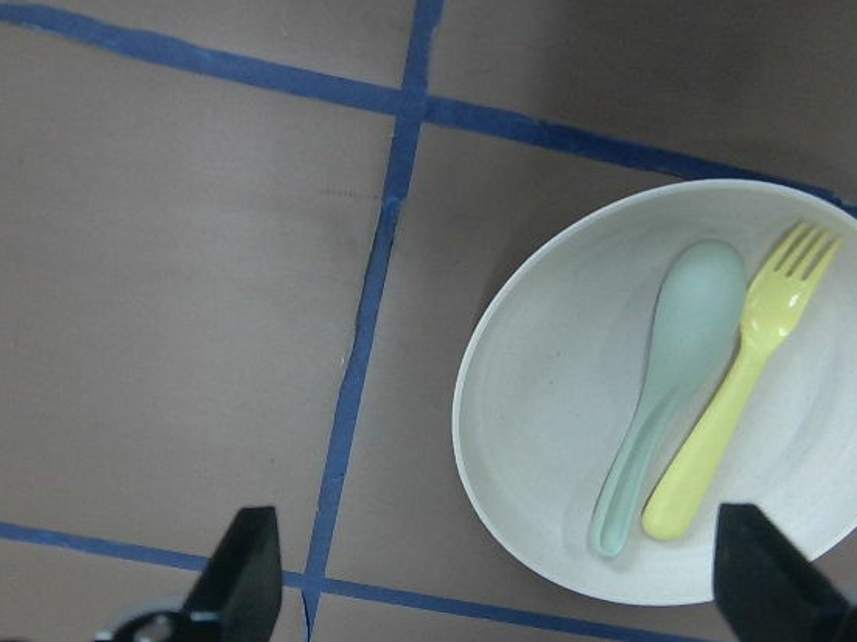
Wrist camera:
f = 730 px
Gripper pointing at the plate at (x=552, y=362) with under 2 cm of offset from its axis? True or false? false
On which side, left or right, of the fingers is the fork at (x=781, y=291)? The fork at (x=781, y=291)? right.
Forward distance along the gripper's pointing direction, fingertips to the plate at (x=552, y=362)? I'd say 167 mm.
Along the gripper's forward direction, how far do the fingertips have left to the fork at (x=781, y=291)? That'd be 153 mm.
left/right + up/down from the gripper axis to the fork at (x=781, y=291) You'd move 124 mm right and 30 mm up.
